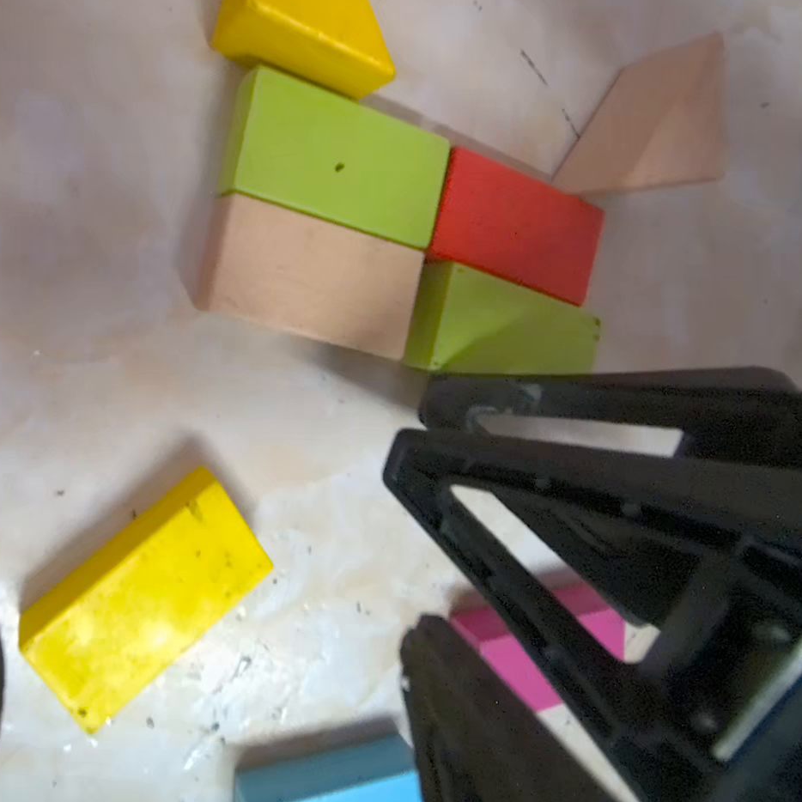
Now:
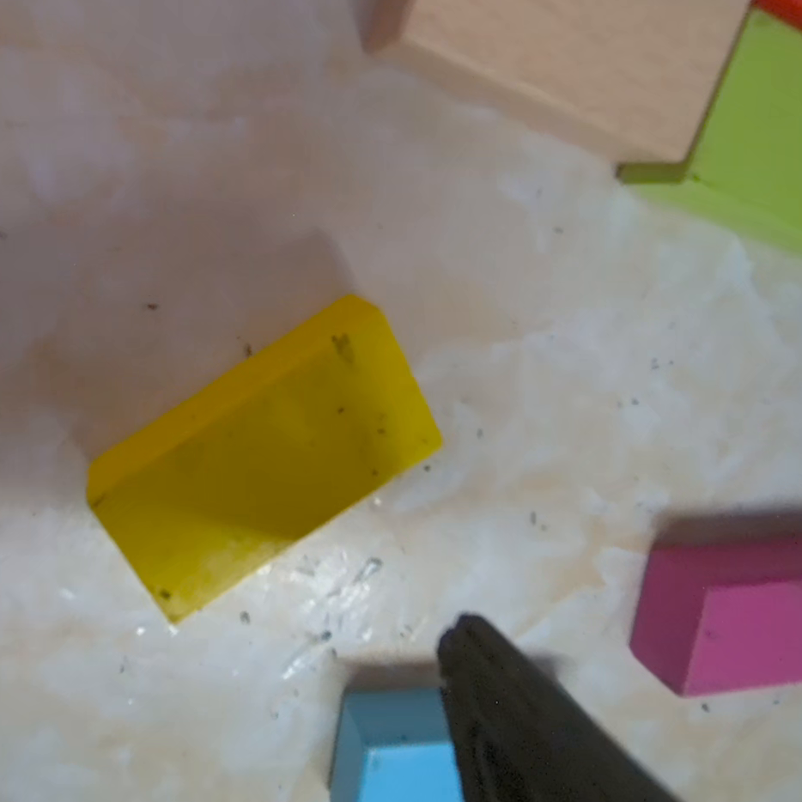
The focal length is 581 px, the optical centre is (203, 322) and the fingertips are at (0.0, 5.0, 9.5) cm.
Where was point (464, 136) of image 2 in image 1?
[268, 349]
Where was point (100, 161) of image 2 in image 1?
[17, 398]
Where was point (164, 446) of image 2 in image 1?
[74, 598]
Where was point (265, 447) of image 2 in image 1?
[147, 588]
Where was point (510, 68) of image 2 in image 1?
[281, 320]
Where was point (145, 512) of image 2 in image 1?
[63, 648]
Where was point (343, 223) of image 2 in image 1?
[192, 417]
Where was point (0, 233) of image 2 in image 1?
out of view
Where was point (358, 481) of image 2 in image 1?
[219, 602]
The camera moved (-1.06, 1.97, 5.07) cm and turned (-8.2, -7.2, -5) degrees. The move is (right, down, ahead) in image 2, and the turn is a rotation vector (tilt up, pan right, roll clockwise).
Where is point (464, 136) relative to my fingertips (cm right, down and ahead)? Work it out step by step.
Match in image 1: (268, 349)
Lens distortion: small, but non-square pixels can throw off triangulation
Depth ≈ 11.1 cm
Right of the camera ≈ 5.0 cm
Down from the camera ≈ -3.3 cm
Offset = (right, down, depth) − fingertips = (5.0, -3.3, 11.1) − (0.0, 5.0, 9.5) = (5.0, -8.3, 1.6) cm
Between the fingers? no
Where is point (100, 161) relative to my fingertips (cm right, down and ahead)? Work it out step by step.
Match in image 1: (17, 398)
Lens distortion: small, but non-square pixels can throw off triangulation
Depth ≈ 10.2 cm
Right of the camera = (x − centre x) × depth ÷ focal length = (100 − 203) × 10.2 ÷ 581 = -1.8 cm
Down from the camera = (y − centre y) × depth ÷ focal length = (161 − 322) × 10.2 ÷ 581 = -2.8 cm
Offset = (right, down, depth) − fingertips = (-1.8, -2.8, 10.2) − (0.0, 5.0, 9.5) = (-1.8, -7.8, 0.7) cm
Between the fingers? no
